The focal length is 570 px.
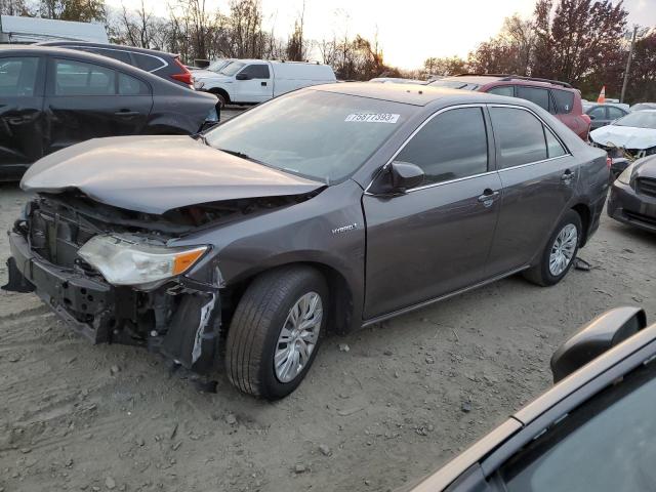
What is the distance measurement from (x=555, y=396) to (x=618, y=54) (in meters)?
50.3

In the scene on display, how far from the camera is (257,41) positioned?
113 ft

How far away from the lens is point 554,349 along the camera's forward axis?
4.12 m

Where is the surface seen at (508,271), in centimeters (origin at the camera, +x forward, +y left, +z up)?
(461, -147, -20)

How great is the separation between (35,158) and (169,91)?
5.88ft

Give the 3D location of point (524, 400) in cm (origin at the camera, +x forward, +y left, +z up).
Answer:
(348, -120, -94)

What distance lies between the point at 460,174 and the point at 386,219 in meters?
0.84

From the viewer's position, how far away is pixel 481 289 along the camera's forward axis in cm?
505

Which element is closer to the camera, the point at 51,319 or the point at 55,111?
the point at 51,319

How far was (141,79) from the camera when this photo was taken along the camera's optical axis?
22.5 feet

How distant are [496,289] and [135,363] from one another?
10.4 feet

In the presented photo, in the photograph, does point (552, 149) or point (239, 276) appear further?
point (552, 149)

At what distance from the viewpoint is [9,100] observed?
5887 millimetres

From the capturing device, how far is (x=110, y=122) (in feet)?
21.4

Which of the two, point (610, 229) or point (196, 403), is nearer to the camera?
point (196, 403)

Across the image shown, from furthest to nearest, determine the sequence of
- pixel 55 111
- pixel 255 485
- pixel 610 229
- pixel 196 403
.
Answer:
pixel 610 229 > pixel 55 111 > pixel 196 403 > pixel 255 485

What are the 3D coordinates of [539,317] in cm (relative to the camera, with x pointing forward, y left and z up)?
(461, -171, -58)

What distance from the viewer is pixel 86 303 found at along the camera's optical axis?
2740 millimetres

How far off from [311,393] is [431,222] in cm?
130

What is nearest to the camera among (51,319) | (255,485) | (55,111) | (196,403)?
(255,485)

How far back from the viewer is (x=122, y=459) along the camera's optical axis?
2.65 m

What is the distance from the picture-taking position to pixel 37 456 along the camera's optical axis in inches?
103

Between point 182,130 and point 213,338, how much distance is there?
485 cm
